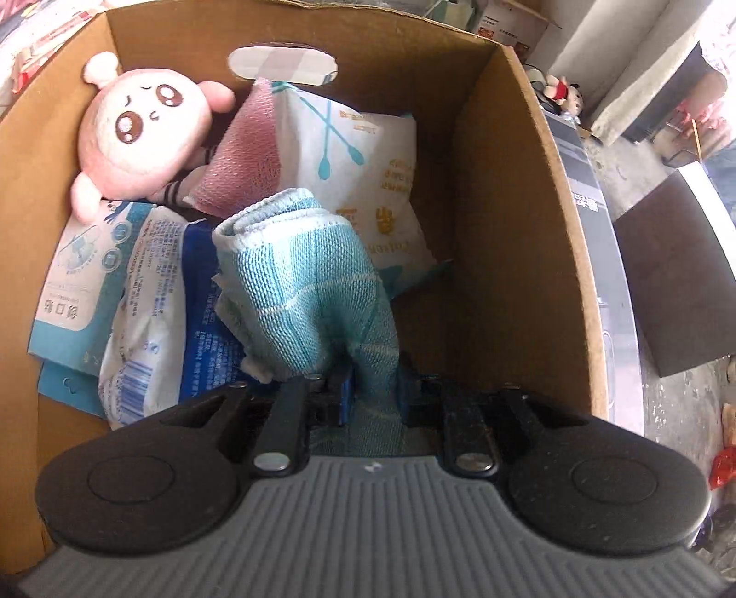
How far away from the viewer does the spot at pixel 190,382 sit? Measure in cm.
It's roughly 12.1 centimetres from the lens.
How far away does the spot at pixel 589,61 sit from the point where this was shot? Measure in cm.
I'd estimate 96.5 centimetres.
The spot at pixel 198,272 further away than the spot at pixel 151,403?
yes
What's nearer the camera in this picture, the spot at pixel 147,255 or the spot at pixel 371,330?
The spot at pixel 371,330 is in front.
Quick one: depth of the spot at pixel 147,73? Measure in cm.
Close to 14.5 centimetres.
Say how far the spot at pixel 151,403 is from the spot at pixel 198,272. Measure in cm.
6.1 centimetres or so.
